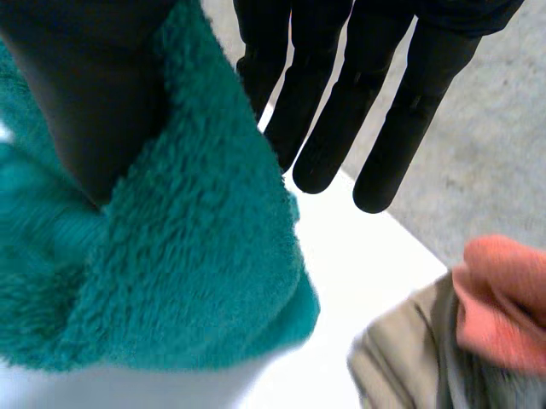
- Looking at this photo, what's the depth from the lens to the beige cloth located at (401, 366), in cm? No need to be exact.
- Its depth is about 22 cm.
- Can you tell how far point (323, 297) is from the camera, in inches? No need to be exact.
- About 11 in from the camera.
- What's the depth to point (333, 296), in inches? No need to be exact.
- 12 in or so.
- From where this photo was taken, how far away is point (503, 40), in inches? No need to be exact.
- Estimated at 19 in.
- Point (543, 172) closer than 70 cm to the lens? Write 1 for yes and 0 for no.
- 1
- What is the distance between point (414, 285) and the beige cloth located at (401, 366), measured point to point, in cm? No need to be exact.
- roughly 22 cm
